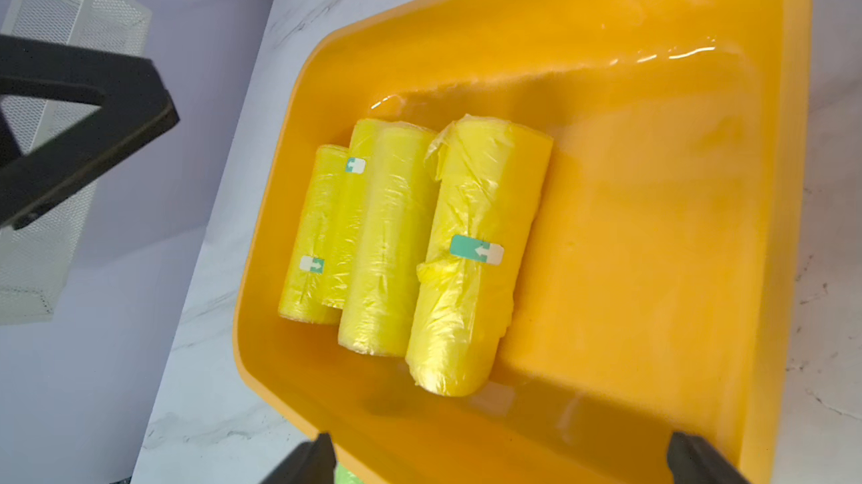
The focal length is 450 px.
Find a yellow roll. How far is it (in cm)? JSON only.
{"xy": [492, 156], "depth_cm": 24.3}
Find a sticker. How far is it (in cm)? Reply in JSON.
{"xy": [470, 248], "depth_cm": 23.7}
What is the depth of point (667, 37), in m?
0.237
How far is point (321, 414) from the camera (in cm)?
26.4
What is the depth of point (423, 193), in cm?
28.2
